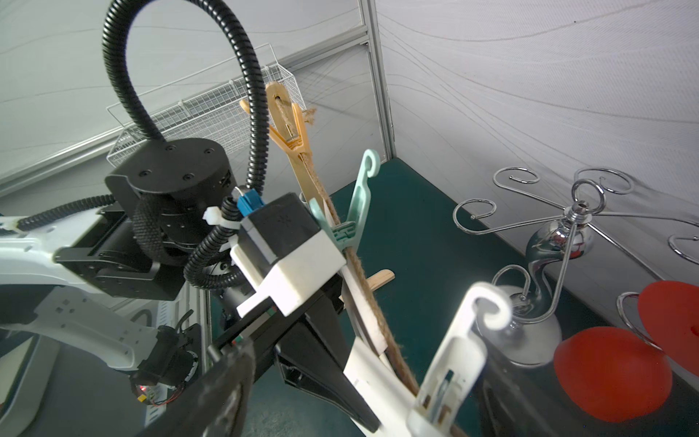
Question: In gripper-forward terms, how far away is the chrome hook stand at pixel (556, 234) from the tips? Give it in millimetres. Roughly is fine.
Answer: The chrome hook stand at pixel (556, 234): 189 millimetres.

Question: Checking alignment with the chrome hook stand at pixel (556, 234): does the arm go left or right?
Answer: Should be right.

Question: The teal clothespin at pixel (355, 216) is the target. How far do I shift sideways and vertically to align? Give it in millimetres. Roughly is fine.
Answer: The move is 3 millimetres to the left and 22 millimetres up.

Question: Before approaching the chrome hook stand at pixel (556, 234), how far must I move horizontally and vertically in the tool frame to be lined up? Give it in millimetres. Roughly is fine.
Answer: To center the chrome hook stand at pixel (556, 234) on the tool axis, the gripper moves 233 millimetres to the right and 63 millimetres down.

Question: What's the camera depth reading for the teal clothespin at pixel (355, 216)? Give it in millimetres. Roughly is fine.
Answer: It's roughly 144 millimetres from the lens.

